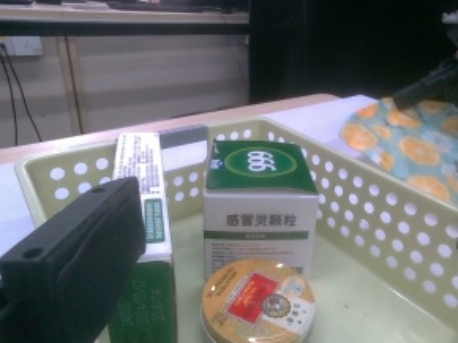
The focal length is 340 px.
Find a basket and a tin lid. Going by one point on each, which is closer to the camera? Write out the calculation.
Basket: at (408, 304), depth ~ 24.8 cm
Tin lid: at (258, 302), depth ~ 20.9 cm
Compare the depths: 20.9 < 24.8
Closer to the camera: tin lid
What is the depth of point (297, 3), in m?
1.467
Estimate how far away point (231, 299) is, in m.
0.210
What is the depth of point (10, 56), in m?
1.177
